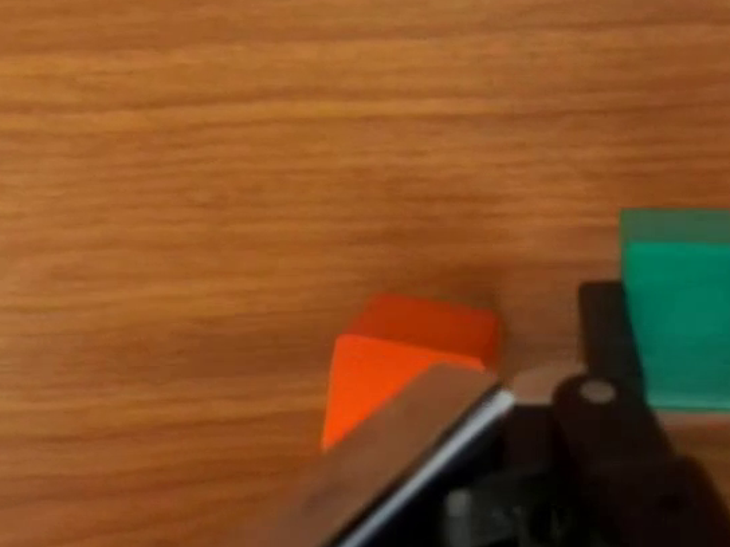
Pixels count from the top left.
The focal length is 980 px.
[request] What's the camera's distance to the green block @ column 715, row 325?
[reply] 15.5 cm
[request] How distant is point column 635, row 528 from the green block @ column 715, row 325?
[reply] 7.4 cm
[request] Need to know if point column 667, row 105 is further from the camera than point column 282, row 223.
[reply] nope
[request] how far is it point column 282, row 223 to point column 12, row 51
[reply] 6.9 cm
[request] If I'm looking through this camera, how far away is point column 81, row 321?
[reply] 24.6 cm
[request] Report the depth value at point column 635, row 528.
[reply] 9.0 cm
